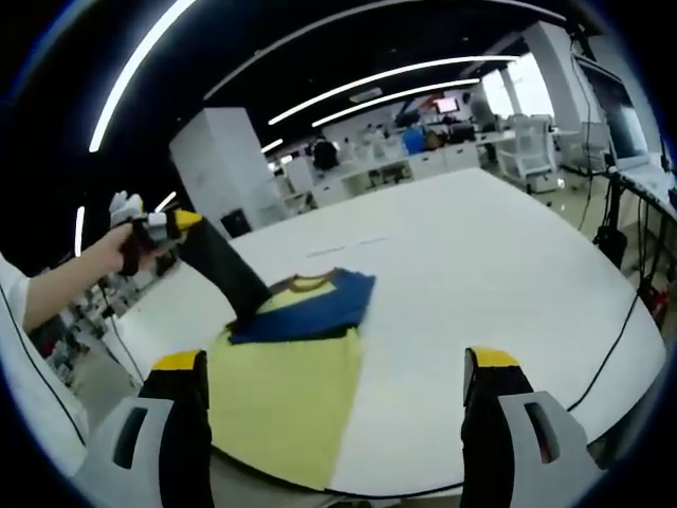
What is the depth value of point column 280, row 419, in cm? Roughly is fine.
Answer: ~23 centimeters
i need the depth for point column 306, row 331
[cm] Roughly is fine.
Answer: ~37 centimeters
Tell me: point column 245, row 215 or point column 377, row 278, which is nearer the camera?
Answer: Point column 377, row 278
Please give distance of point column 306, row 331 from point column 280, row 419. [cm] Roughly is fine.
Answer: ~17 centimeters
Checking: how far is point column 511, row 175 from my camera right now, in cm? Roughly is fine.
Answer: ~151 centimeters
Looking at this photo, would you say point column 398, row 364 is nearer to the camera than point column 182, row 181? True or false?
Answer: True
how far point column 182, row 181 from point column 511, row 175
[cm] Roughly is fine.
Answer: ~443 centimeters
